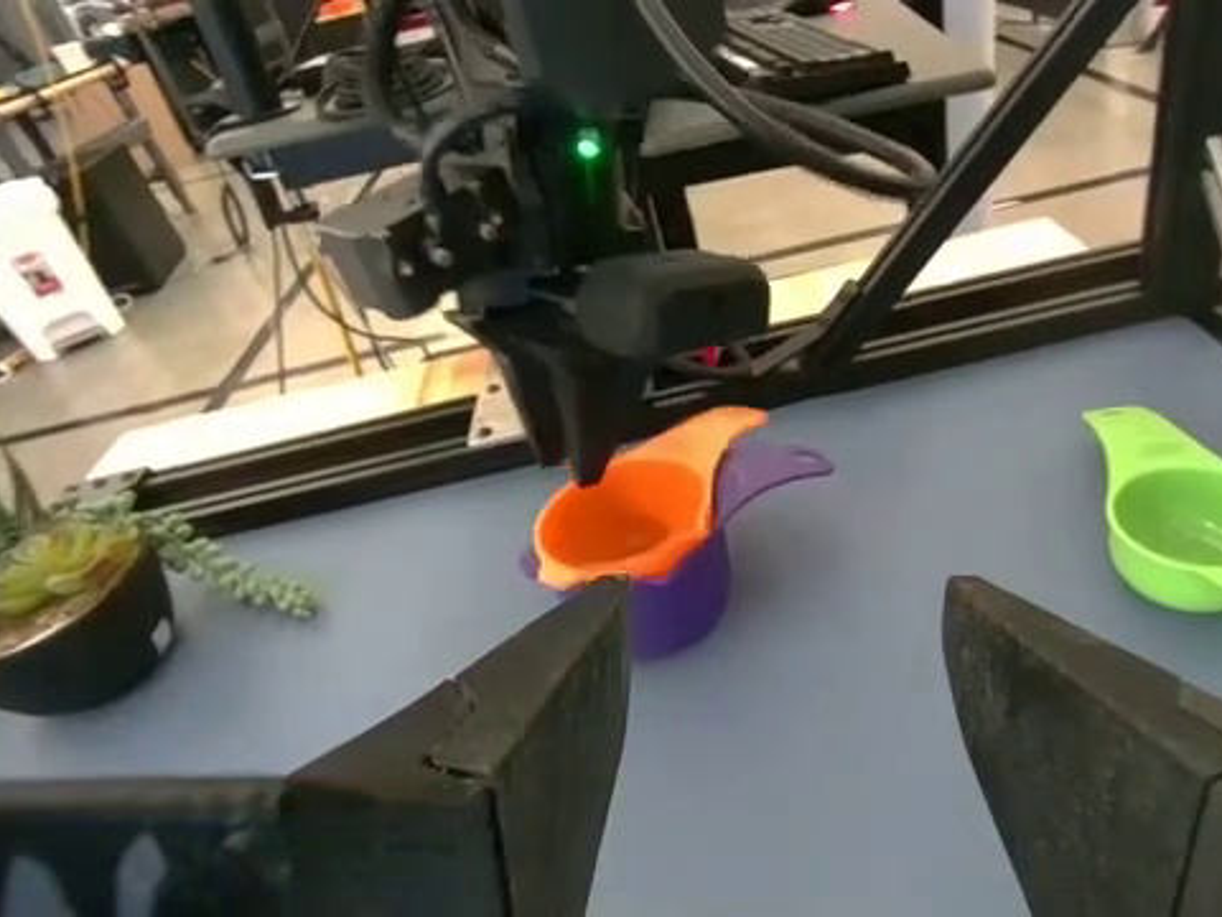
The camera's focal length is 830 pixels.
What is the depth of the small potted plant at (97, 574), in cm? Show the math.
Physical size ≈ 10.3 cm
Edges: (76, 708), (110, 500)
Size in pixels = √((110 - 76)² + (708 - 500)²) = 211 px
Depth = focal length × physical size / size in pixels = 830 × 10.3 / 211 = 40.5 cm
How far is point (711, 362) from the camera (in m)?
0.513
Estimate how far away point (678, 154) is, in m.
0.794
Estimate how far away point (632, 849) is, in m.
0.298
